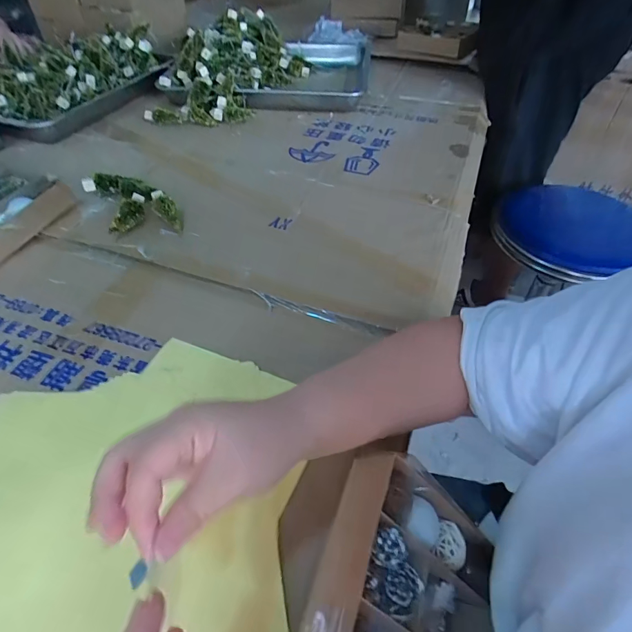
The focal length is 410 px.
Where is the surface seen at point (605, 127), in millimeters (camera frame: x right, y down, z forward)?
(852, -556, 1171)

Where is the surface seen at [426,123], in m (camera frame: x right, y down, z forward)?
(0.225, -0.394, 0.820)

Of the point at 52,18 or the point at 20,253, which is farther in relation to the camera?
the point at 52,18

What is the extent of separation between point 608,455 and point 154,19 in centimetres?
157.9

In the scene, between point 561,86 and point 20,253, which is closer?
point 20,253

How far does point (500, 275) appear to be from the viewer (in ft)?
4.77

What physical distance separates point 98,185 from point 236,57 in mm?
474

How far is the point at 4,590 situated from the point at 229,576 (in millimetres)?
151

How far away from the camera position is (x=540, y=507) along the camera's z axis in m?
0.26

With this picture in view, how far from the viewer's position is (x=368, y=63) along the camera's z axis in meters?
1.01

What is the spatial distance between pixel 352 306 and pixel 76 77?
2.600 ft

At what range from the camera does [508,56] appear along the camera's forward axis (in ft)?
2.73

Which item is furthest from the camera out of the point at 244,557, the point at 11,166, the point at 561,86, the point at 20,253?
the point at 561,86

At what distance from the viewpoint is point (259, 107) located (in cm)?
85.3

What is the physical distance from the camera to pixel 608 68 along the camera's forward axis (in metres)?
0.85

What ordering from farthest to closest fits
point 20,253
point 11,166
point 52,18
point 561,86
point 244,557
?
1. point 52,18
2. point 561,86
3. point 11,166
4. point 20,253
5. point 244,557

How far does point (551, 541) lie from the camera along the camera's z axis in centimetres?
23.9

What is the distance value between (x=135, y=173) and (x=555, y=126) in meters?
0.91

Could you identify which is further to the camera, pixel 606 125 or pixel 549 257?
pixel 606 125

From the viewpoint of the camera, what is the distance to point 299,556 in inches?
11.64

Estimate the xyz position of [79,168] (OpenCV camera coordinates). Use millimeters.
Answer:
(-442, -278, 768)

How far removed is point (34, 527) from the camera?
0.31m

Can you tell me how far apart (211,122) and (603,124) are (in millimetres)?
1122
